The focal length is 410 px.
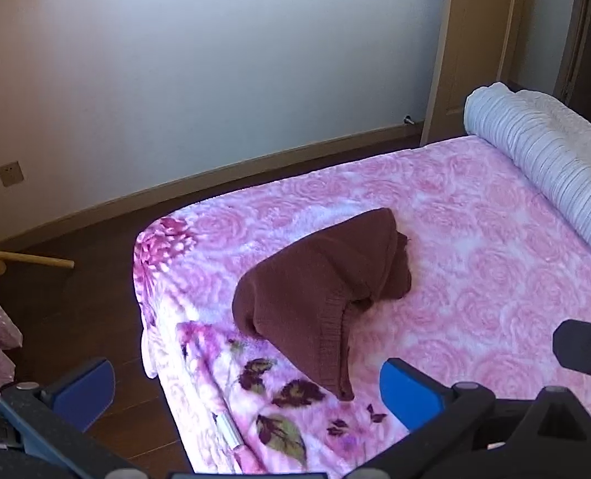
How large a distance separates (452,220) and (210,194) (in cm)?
111.1

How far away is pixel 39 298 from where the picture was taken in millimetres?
1196

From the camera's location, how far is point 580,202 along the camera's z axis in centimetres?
76.3

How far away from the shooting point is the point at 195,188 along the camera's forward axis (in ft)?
5.429

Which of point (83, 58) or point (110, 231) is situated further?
point (110, 231)

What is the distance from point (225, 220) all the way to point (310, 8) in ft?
3.732

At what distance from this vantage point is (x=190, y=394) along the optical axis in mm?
546

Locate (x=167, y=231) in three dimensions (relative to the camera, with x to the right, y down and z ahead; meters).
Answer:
(-0.218, -0.015, 0.682)

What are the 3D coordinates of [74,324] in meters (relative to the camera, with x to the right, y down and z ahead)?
(-0.691, 0.265, 1.146)

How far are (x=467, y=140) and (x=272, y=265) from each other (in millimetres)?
751

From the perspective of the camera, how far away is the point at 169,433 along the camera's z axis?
946 mm

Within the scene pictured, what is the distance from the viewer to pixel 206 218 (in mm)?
713

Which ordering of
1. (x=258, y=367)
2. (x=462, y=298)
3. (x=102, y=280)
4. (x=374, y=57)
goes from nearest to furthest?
1. (x=258, y=367)
2. (x=462, y=298)
3. (x=102, y=280)
4. (x=374, y=57)

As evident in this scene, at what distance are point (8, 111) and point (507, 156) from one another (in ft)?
4.862

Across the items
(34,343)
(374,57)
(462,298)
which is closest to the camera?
(462,298)

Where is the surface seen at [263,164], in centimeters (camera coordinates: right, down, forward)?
(-13.4, -32.3, 176.4)

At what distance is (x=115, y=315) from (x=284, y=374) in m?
0.881

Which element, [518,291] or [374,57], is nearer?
[518,291]

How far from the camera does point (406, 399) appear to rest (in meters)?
0.120

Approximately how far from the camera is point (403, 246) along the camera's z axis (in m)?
0.688

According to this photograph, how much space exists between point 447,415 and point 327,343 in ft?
1.308

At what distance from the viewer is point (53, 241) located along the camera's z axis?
55.36 inches

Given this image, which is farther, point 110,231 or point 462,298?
point 110,231
